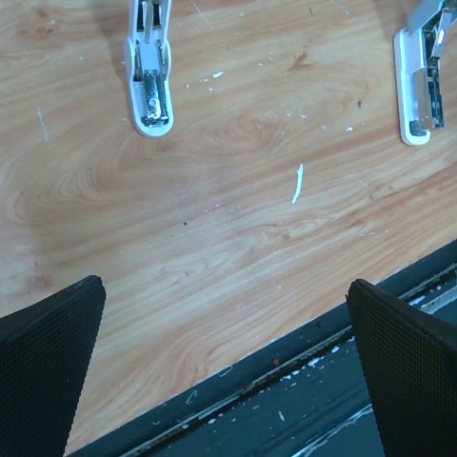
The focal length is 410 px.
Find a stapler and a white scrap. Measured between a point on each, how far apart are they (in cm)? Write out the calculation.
Stapler: at (147, 49), depth ~ 26.9 cm
White scrap: at (298, 188), depth ~ 33.9 cm
Gap across the image ~ 13.9 cm
Depth gap = 33.9 - 26.9 = 7.0 cm
Distance = sqrt(gap across the image**2 + depth gap**2) = sqrt(13.9**2 + 7.0**2) = 15.6 cm
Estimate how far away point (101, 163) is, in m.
0.283
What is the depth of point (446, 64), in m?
0.398
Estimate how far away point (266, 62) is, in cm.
32.8
